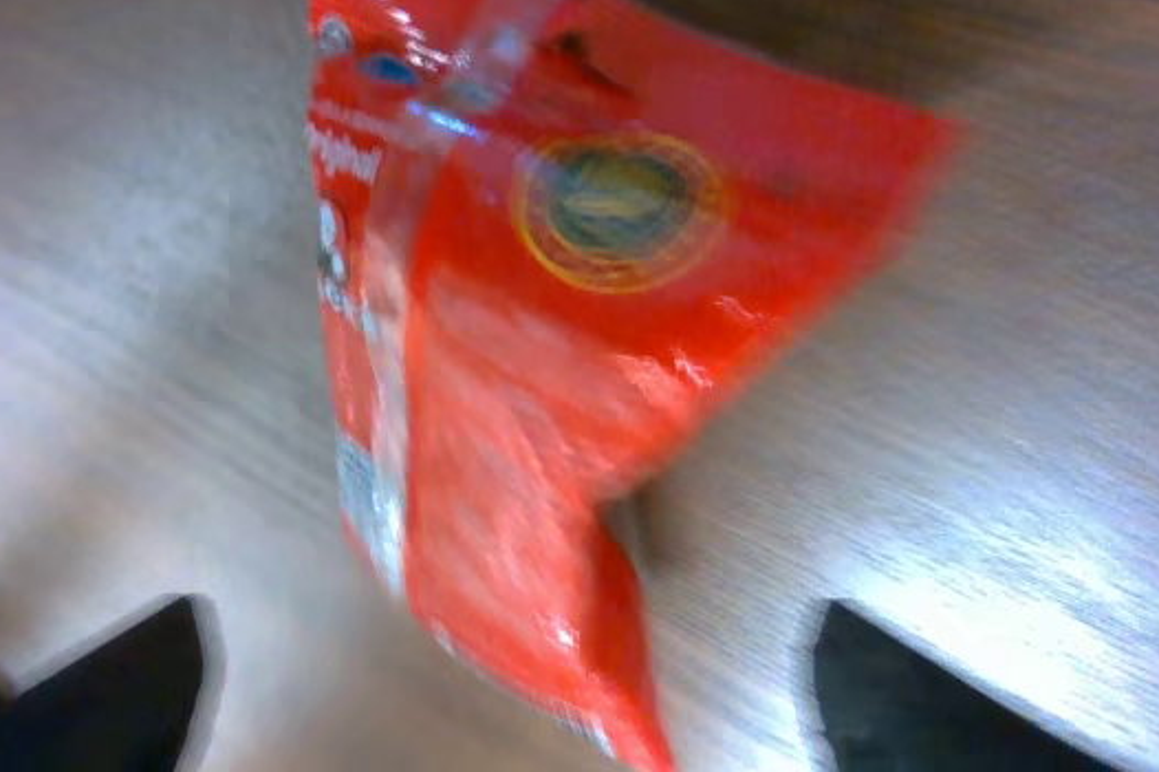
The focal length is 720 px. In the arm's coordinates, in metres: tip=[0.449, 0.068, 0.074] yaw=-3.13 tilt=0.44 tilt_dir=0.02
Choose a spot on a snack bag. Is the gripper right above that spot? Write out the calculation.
Snack bag: pixel (611, 197)
Where the gripper would land: (562, 543)
Gap right in the picture ≈ 0.000 m
Gap up in the picture ≈ 0.051 m
Picture right, in the arm's axes = (cos(yaw), sin(yaw)) = (cos(-3.13), sin(-3.13)) = (-1.000, -0.012)
Picture up, in the arm's axes = (-sin(yaw), cos(yaw)) = (0.012, -1.000)
Move = gap right · picture right + gap up · picture up = 0.000 · (-1.000, -0.012) + 0.051 · (0.012, -1.000) = (0.001, -0.051) m
Goal = tip + move = (0.449, 0.068) + (0.001, -0.051) = (0.450, 0.017) m
Distance to move = √(0.001² + (-0.051)²) = 0.051 m
Lined up (within 0.02 m)? 0.051 ≥ 0.02, so no
